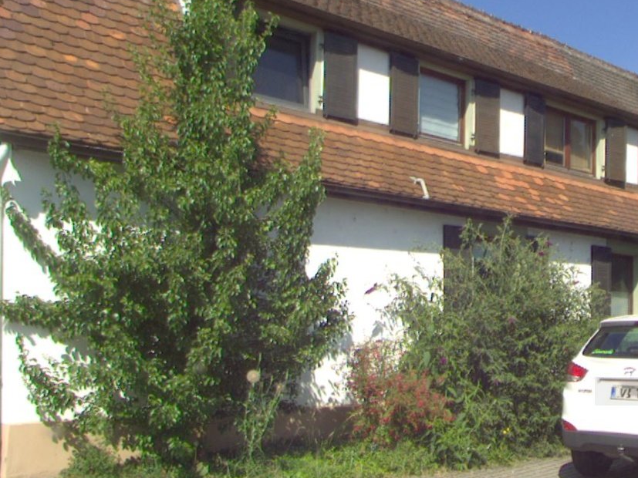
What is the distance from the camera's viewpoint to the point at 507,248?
906 cm

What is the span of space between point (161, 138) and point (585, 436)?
4924 millimetres

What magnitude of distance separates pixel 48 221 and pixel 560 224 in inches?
281

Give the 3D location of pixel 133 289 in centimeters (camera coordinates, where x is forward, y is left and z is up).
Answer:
(709, 163, -45)

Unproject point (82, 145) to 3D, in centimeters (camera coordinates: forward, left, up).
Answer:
(778, 221, 83)

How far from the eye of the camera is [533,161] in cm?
1246

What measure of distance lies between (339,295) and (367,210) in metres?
2.04

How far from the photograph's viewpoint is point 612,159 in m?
13.5

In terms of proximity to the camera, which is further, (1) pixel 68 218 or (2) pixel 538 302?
(2) pixel 538 302

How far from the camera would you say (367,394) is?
25.9 feet

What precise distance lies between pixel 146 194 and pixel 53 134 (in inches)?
51.7

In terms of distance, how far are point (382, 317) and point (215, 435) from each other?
103 inches

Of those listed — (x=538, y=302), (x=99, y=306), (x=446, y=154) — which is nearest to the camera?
(x=99, y=306)

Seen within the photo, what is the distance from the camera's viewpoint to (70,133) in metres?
7.72

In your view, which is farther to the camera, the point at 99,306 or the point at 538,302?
the point at 538,302

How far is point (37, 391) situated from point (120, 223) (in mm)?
1865

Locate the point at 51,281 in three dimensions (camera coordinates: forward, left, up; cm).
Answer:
(815, 266, -44)

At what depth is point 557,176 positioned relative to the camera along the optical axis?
12693mm

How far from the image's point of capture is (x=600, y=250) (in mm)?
12023

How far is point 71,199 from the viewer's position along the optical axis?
25.2 feet

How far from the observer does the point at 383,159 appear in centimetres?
1029

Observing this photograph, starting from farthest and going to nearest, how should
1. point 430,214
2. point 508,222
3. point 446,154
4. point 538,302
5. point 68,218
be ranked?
1. point 446,154
2. point 430,214
3. point 508,222
4. point 538,302
5. point 68,218

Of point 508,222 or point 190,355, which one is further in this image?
point 508,222
